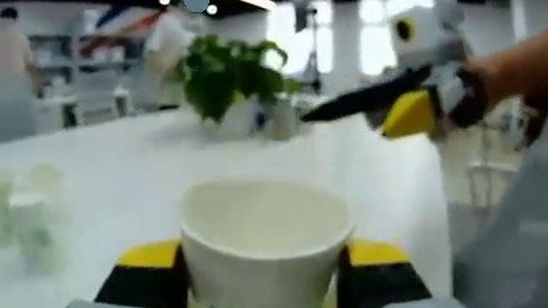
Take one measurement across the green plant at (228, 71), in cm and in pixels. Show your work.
Real size ≈ 30.6 cm
Edges: (183, 89), (282, 51)
Apparent size = √((282 - 183)² + (89 - 51)²) = 106 px
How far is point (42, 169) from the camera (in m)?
0.28
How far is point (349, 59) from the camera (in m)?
5.21
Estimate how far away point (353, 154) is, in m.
0.61
